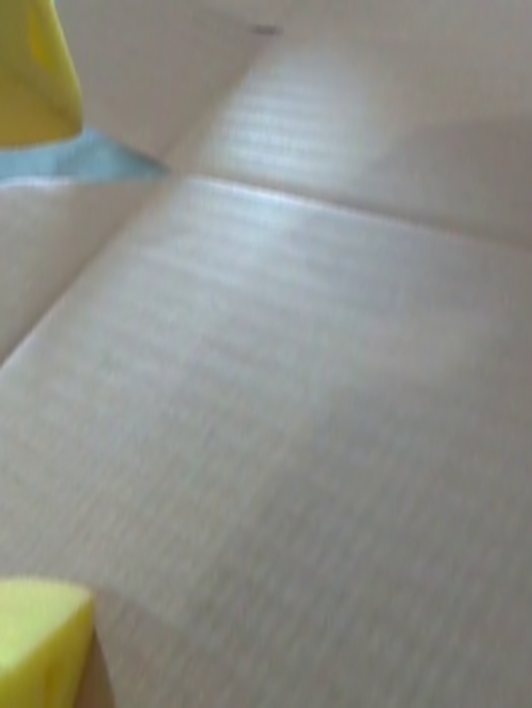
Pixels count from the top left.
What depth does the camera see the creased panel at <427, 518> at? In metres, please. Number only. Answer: 0.084
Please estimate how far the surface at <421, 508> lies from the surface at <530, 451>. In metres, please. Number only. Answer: 0.013
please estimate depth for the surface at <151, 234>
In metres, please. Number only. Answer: 0.134
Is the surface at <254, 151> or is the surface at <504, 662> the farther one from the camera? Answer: surface at <254, 151>
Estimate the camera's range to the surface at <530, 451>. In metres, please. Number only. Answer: 0.084
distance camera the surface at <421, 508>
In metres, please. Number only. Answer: 0.085
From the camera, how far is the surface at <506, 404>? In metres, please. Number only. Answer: 0.088
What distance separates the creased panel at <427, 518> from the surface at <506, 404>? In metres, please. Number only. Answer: 0.016
